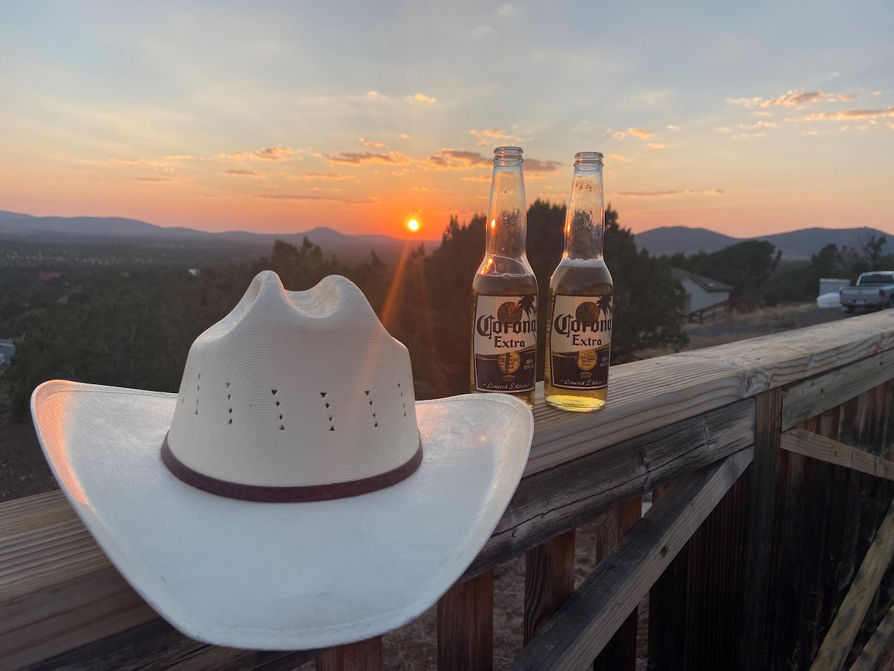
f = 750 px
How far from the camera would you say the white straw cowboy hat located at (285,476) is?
48.8 centimetres or so.
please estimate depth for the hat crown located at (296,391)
About 49.6 centimetres.
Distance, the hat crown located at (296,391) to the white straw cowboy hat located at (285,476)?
Around 5.6 centimetres.
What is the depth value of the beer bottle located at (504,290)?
Estimated at 73.0 centimetres.
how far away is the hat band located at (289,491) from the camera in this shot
48.6 centimetres or so.
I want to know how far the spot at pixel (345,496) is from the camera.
Somewhere near 50.0 centimetres.
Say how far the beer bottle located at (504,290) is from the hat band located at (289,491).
They're about 32.6 centimetres apart.
